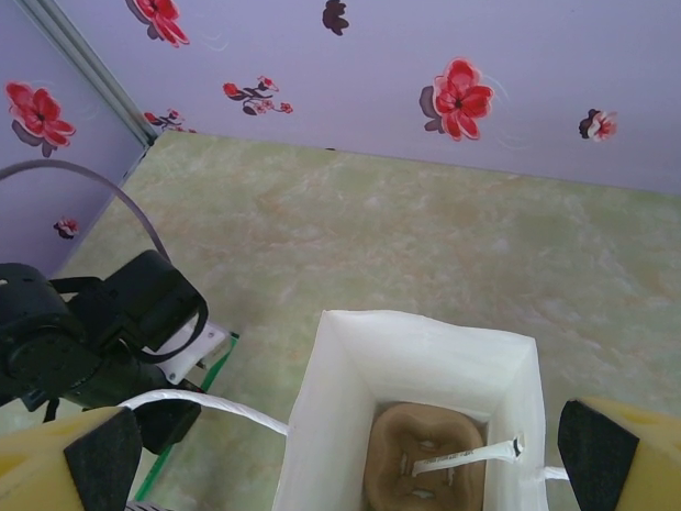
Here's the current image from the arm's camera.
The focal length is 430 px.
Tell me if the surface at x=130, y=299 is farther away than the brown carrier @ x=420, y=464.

No.

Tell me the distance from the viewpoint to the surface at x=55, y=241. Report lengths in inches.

The depth is 29.1 in.

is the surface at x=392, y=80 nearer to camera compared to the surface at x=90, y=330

No.

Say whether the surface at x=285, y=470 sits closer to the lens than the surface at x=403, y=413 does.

Yes.

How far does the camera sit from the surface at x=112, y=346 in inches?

Estimated at 12.2 in.

